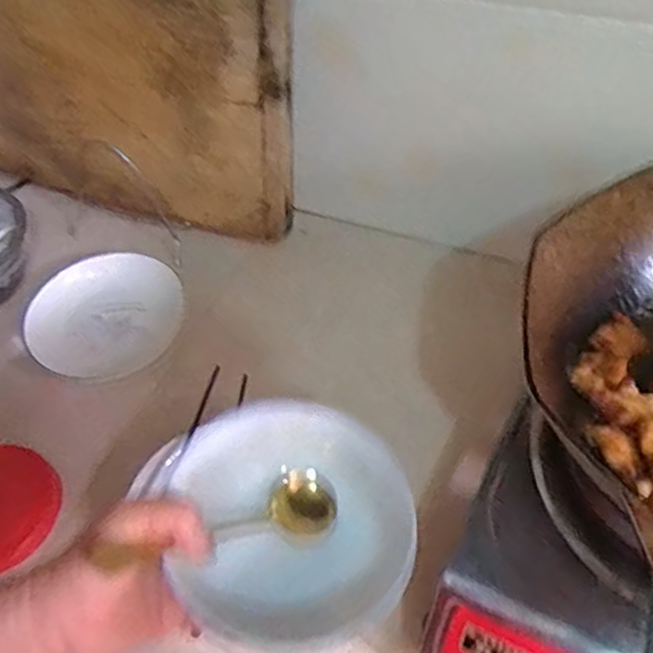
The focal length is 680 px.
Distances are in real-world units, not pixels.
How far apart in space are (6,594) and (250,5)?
1.670 feet

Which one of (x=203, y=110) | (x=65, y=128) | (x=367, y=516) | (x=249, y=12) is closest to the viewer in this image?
(x=367, y=516)

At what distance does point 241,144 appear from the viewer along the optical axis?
27.37 inches

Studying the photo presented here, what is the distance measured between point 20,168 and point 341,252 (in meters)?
0.47

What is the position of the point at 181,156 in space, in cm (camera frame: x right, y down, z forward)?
(-16.0, -18.8, 74.2)

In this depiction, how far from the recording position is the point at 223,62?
25.42 inches

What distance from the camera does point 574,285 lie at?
525 millimetres

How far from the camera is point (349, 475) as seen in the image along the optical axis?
1.378 ft

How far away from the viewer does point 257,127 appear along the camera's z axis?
0.67 metres

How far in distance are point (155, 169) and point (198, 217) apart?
0.07 metres

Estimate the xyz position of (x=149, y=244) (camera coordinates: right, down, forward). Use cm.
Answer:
(-23.8, -11.1, 91.2)

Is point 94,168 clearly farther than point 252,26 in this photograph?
Yes

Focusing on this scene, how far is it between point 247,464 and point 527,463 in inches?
9.39

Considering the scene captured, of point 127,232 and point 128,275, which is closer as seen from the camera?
point 128,275

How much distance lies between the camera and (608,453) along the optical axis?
0.45m

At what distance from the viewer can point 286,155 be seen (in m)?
0.69

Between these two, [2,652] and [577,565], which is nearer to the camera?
[2,652]

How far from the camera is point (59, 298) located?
2.542 feet

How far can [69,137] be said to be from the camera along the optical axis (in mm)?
784

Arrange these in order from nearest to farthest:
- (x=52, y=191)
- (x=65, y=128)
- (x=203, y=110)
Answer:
(x=203, y=110) → (x=65, y=128) → (x=52, y=191)

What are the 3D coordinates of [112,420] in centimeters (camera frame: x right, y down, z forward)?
(-22.2, 9.8, 70.9)

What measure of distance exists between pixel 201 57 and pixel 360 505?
1.513ft

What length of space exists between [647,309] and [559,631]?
25.5 cm
